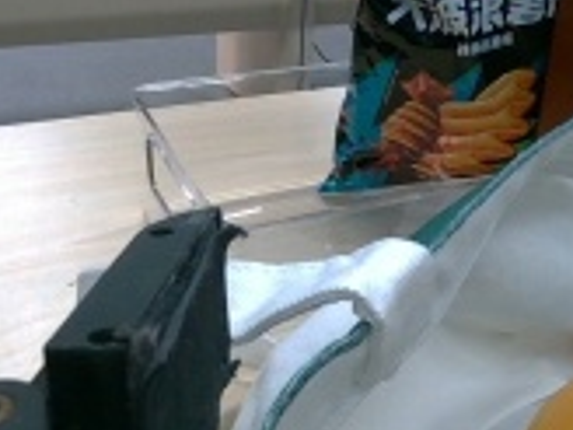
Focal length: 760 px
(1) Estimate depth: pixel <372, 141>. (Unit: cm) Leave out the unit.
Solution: 42.7
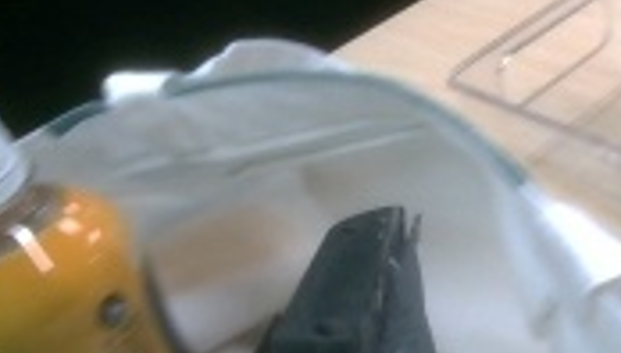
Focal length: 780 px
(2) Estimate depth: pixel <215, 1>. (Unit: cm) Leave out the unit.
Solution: 136.5
